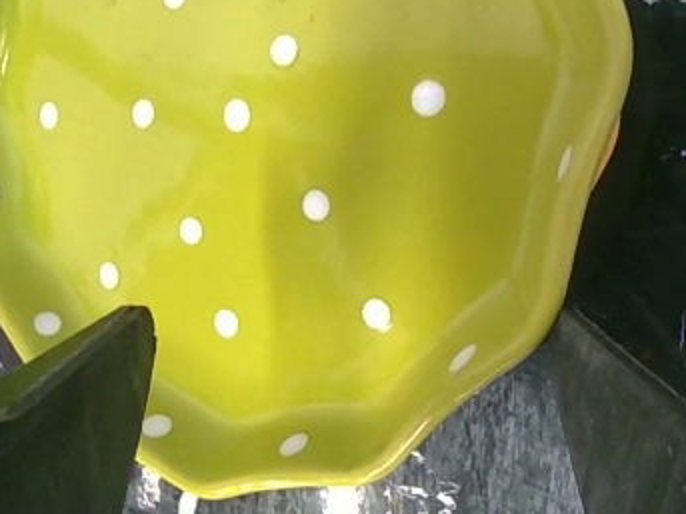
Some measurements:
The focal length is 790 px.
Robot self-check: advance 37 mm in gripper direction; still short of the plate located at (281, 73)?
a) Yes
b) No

a) Yes

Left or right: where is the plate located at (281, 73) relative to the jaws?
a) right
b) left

b) left

